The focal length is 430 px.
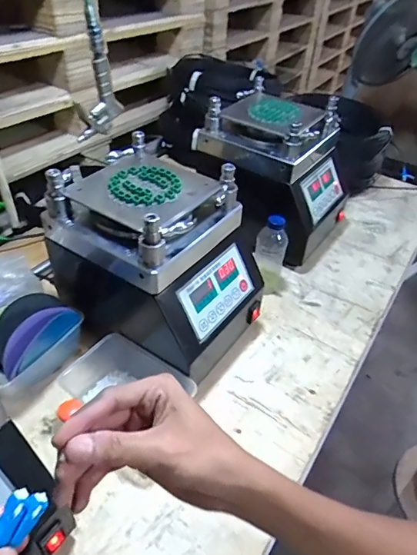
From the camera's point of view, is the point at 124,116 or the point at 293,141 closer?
the point at 293,141

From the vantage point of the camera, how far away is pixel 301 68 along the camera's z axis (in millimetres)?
2105

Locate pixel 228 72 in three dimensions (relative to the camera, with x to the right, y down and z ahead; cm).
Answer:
(6.4, -64.6, 136.4)

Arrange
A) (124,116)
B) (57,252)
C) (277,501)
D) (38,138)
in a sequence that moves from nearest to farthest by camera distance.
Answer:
1. (277,501)
2. (57,252)
3. (38,138)
4. (124,116)

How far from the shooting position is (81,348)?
0.738 metres

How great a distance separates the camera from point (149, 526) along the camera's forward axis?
0.539 meters

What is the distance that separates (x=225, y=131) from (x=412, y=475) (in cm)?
115.6

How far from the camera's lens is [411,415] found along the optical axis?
1.641 metres

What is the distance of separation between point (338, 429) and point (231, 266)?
107.3cm

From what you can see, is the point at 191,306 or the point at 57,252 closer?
the point at 191,306

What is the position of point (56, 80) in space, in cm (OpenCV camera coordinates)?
(-36.9, -48.0, 105.3)

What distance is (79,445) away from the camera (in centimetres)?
28.2

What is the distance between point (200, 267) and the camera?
2.065ft

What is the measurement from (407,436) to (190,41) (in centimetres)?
155.5

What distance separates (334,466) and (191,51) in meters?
1.433

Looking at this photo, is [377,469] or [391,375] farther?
[391,375]

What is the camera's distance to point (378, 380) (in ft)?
5.557

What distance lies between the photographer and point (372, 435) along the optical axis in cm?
154.5

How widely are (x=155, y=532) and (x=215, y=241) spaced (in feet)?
1.294

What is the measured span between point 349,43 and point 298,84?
38.8 cm

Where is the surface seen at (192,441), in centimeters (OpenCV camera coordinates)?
(-1.1, 11.6, 30.6)

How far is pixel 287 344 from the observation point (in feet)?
2.543

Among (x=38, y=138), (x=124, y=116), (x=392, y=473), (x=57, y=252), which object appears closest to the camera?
(x=57, y=252)
